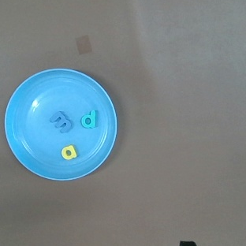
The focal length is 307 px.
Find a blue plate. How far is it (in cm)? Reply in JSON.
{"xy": [30, 155], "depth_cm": 56.0}
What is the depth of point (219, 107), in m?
0.55
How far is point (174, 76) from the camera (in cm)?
54.6
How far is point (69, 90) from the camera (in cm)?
54.8
